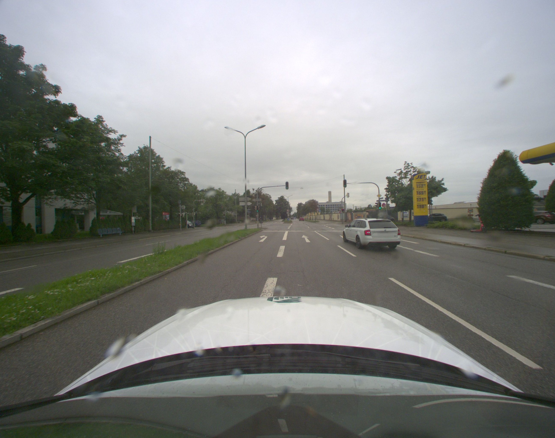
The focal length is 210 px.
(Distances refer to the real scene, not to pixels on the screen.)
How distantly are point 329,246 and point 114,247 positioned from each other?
535 inches

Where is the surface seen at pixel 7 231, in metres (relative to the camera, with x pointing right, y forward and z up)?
(-17.86, 13.53, -0.87)

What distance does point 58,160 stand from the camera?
13684mm

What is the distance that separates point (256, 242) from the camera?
1283 cm

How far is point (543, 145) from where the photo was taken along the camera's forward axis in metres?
13.7

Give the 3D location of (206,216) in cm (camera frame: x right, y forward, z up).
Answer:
(-2450, 6760, 43)

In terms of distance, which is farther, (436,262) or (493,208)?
(493,208)

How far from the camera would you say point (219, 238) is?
13.2 metres

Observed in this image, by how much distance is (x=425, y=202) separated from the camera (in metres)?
23.1

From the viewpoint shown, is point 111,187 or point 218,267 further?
point 111,187

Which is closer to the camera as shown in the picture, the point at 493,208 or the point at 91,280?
the point at 91,280

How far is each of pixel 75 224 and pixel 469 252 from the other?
88.7ft

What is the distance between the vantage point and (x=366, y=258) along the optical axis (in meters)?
7.53

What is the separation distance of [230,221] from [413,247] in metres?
62.6

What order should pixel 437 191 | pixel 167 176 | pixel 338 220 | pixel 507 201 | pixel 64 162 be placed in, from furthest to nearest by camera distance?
pixel 338 220
pixel 167 176
pixel 437 191
pixel 64 162
pixel 507 201

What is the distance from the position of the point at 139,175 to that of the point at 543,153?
35.5 meters

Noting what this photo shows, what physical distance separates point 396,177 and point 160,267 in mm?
30100

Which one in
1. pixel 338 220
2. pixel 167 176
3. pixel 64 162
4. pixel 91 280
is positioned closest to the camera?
pixel 91 280

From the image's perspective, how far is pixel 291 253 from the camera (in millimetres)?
8851

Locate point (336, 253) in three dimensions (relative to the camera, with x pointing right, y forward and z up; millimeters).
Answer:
(2244, 8521, -1462)

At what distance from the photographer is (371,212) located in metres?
42.5

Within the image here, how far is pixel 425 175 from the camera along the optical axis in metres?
22.9

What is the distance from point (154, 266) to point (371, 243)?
7.82m
